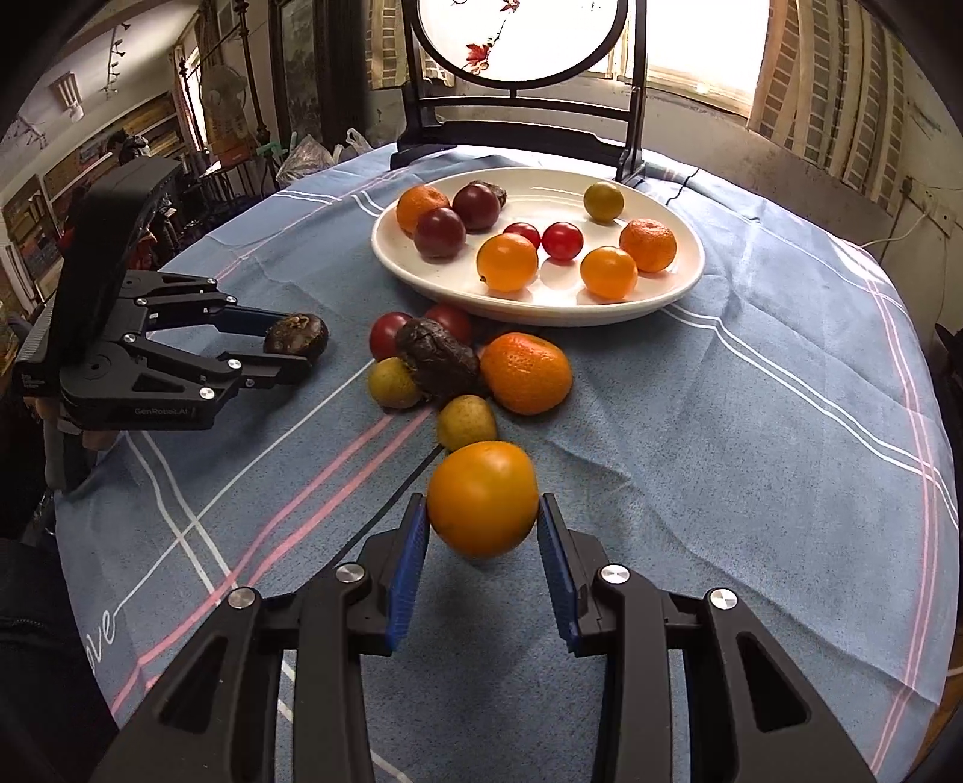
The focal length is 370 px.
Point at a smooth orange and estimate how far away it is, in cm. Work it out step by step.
Position in the image: (526, 371)
Endpoints: (507, 333), (547, 409)
Apparent size = √((547 − 507)² + (409 − 333)²) = 86 px
Physical size ≈ 4.0 cm
Depth = focal length × physical size / apparent size = 370 × 4.0 / 86 = 17.2 cm
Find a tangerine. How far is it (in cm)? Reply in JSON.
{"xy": [647, 240], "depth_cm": 22.4}
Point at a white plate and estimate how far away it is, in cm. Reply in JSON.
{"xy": [543, 197], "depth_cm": 32.8}
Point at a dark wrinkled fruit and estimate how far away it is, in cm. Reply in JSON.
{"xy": [302, 332], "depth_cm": 19.3}
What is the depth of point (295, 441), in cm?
17.6
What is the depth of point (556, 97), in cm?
83.9
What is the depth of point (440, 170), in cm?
40.4
